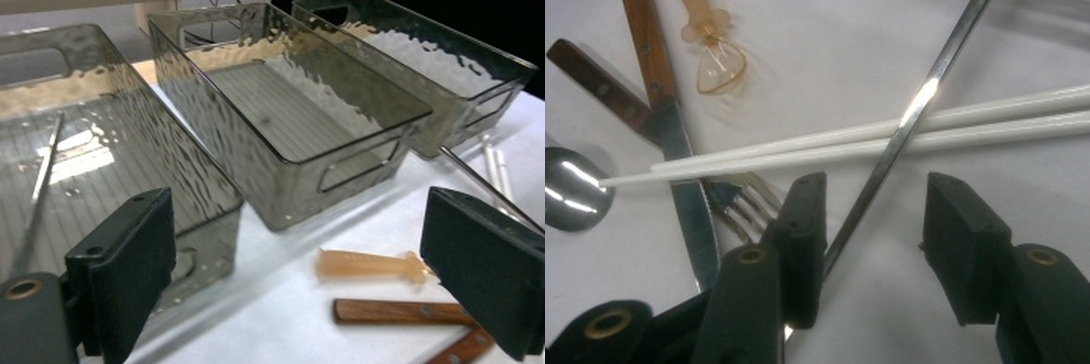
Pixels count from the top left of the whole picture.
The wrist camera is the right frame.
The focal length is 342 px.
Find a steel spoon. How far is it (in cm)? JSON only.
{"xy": [563, 193], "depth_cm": 16.6}
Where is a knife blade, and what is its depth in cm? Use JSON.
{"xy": [691, 200], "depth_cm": 14.7}
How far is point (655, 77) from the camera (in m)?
0.171
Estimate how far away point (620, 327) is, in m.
0.055
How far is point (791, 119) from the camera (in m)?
0.156
